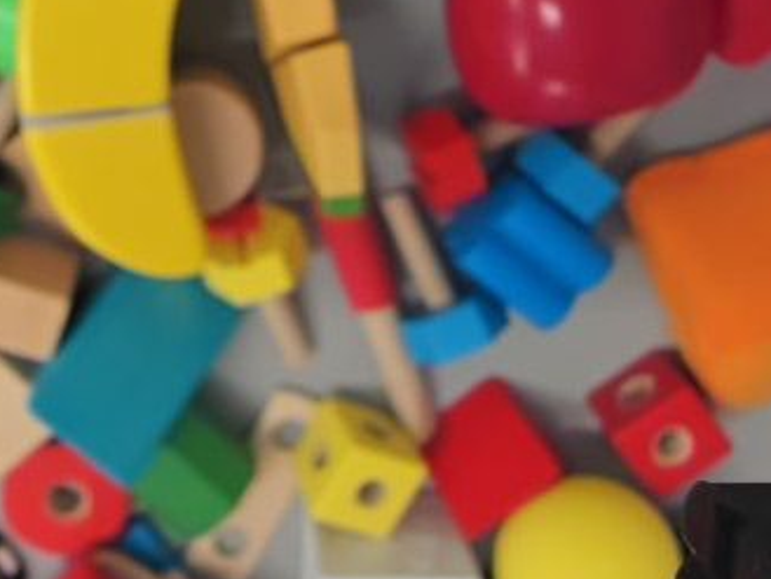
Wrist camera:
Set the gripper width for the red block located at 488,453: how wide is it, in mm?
39 mm.
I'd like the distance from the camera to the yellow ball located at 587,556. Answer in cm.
39.4 cm.
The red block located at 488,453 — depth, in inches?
16.5 in.
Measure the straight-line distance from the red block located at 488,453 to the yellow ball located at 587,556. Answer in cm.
4.7 cm.
